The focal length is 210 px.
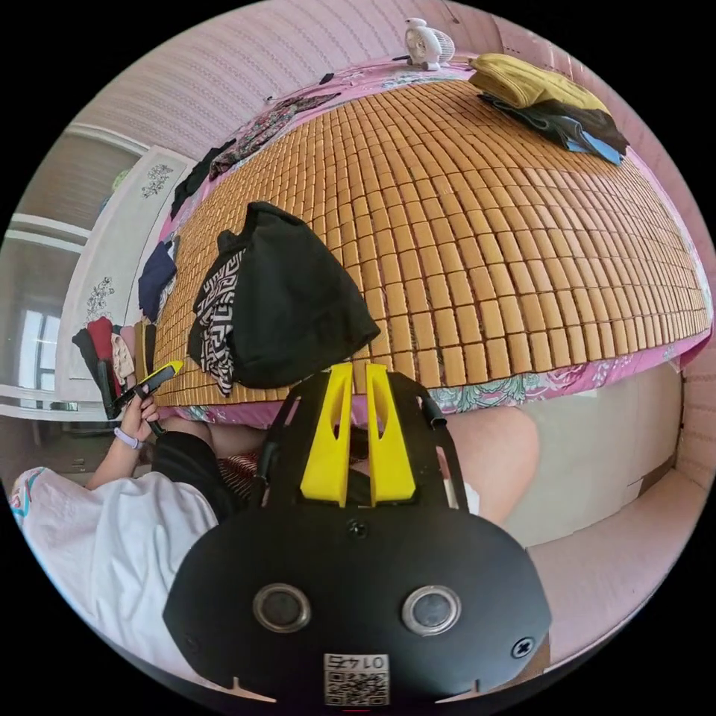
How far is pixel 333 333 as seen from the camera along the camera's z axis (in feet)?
0.743

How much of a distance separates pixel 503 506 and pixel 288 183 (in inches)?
23.96

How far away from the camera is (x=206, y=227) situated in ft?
1.491

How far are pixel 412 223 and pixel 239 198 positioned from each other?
519mm

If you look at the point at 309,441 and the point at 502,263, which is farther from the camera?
the point at 502,263

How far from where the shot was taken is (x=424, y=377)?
0.198m

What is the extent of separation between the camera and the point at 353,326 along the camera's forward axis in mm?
213

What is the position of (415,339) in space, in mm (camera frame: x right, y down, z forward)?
(56, -26, 206)

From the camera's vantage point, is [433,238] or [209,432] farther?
[209,432]

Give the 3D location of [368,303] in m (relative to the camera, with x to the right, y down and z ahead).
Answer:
(0.010, -0.067, 0.224)

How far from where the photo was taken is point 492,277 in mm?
175

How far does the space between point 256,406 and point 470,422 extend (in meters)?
0.285

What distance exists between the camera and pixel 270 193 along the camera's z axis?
0.341m

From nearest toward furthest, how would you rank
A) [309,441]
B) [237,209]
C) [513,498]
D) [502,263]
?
[309,441] < [513,498] < [502,263] < [237,209]

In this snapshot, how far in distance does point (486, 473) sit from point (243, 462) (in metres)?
0.441

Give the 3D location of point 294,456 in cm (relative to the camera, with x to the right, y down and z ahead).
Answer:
(-2.3, 3.2, 6.7)

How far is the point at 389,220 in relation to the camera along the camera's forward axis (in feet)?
0.730

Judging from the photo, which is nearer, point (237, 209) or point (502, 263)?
point (502, 263)

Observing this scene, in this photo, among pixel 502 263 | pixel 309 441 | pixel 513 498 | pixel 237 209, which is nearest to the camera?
pixel 309 441

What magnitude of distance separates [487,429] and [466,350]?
0.078 metres

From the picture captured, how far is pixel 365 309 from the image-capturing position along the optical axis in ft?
0.704

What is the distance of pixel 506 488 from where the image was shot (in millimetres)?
139

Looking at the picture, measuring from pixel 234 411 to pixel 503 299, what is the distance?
1.379 feet
